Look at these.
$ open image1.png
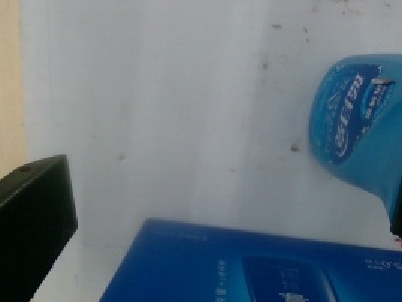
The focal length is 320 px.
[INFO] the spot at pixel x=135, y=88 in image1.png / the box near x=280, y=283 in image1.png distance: 19.4 cm.
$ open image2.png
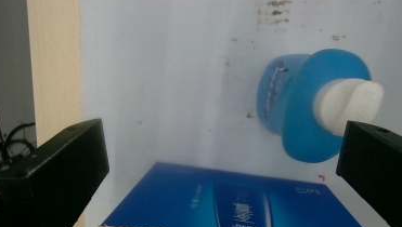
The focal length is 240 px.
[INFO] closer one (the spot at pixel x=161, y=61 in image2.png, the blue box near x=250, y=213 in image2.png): The blue box near x=250, y=213 in image2.png.
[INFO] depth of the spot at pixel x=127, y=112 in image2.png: 34.1 cm.
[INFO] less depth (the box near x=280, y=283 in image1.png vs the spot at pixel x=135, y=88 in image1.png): The box near x=280, y=283 in image1.png.
